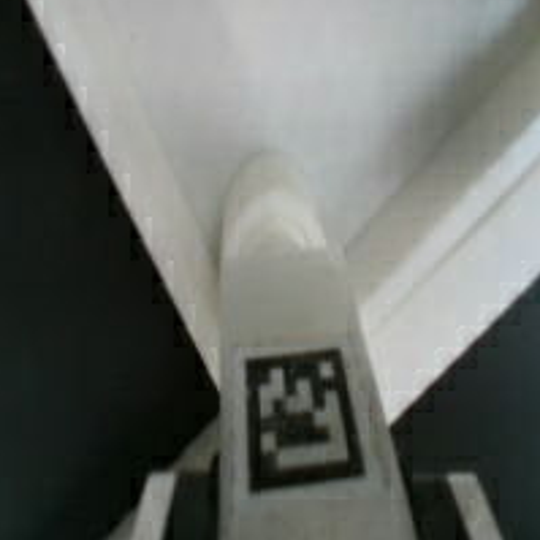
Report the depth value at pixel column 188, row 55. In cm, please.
Roughly 13.7 cm from the viewpoint.
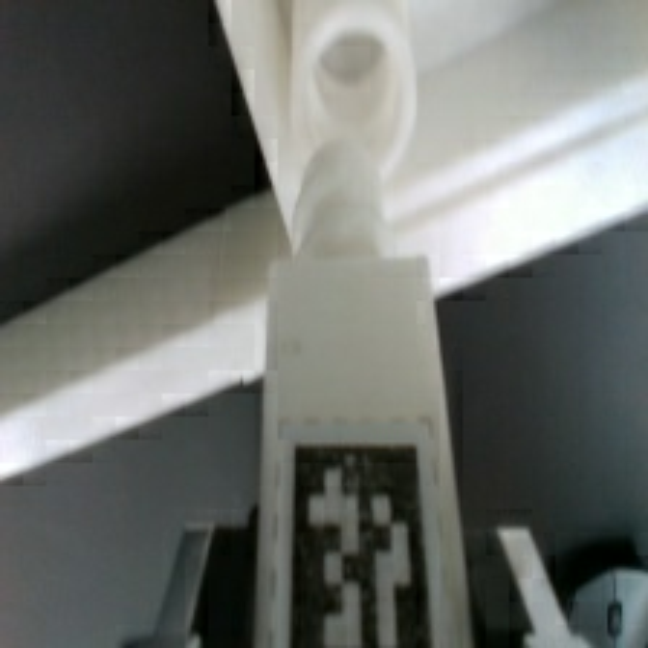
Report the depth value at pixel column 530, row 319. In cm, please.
Roughly 20.8 cm from the viewpoint.
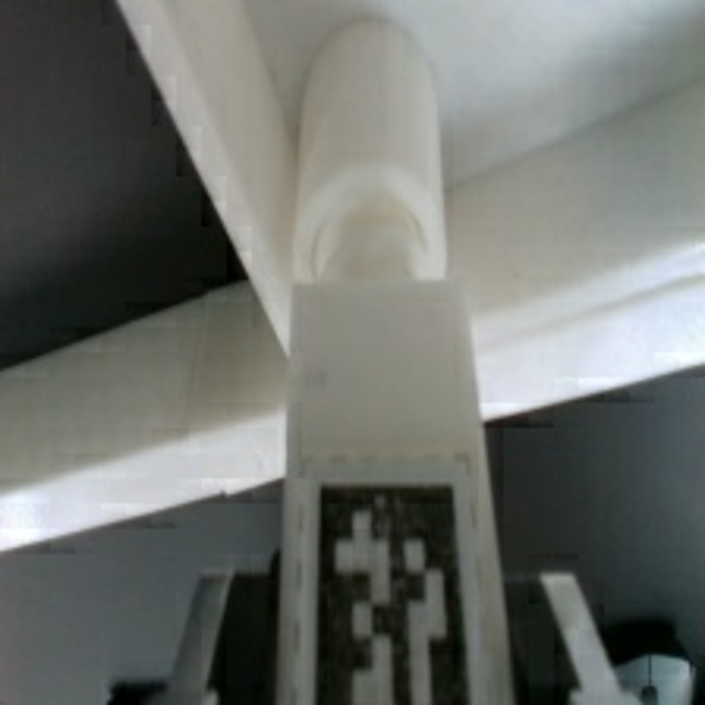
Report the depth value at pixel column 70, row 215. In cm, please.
Roughly 14.2 cm from the viewpoint.
